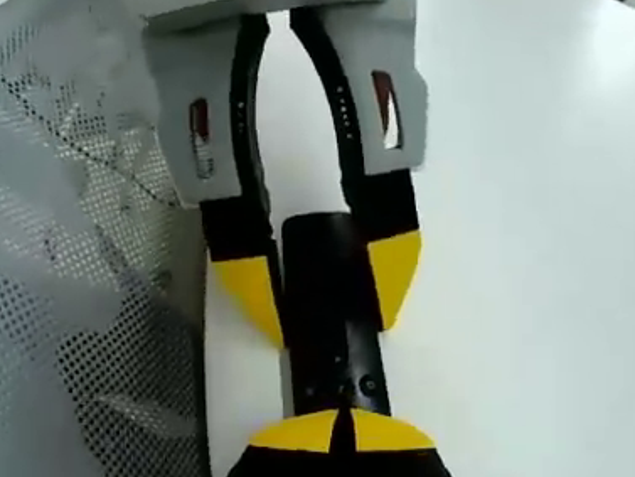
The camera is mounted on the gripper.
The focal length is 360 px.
Input: Depth reading at pixel (566, 396), in metres? A rough figure will do.
Output: It's 0.13 metres away.
Input: Depth reading at pixel (425, 187), in metres? A rough figure will do.
Output: It's 0.20 metres away.
Input: Depth reading at pixel (528, 186), in metres? A rough figure will do.
Output: It's 0.19 metres away.
Input: Depth reading at pixel (583, 107), in metres? A rough figure will do.
Output: It's 0.24 metres away.
Input: Depth reading at pixel (243, 29), in metres? A rough figure will do.
Output: It's 0.10 metres away.
Input: Depth reading at pixel (187, 112), in metres? A rough figure will do.
Output: It's 0.10 metres away.
Input: At what distance from the camera does pixel (283, 440) appear, in metres? A rough figure will do.
Output: Its depth is about 0.08 metres.
Input: How long would a straight line from pixel (243, 29) to pixel (187, 112) be, in metres? A rough figure will do.
Output: 0.03 metres or so.
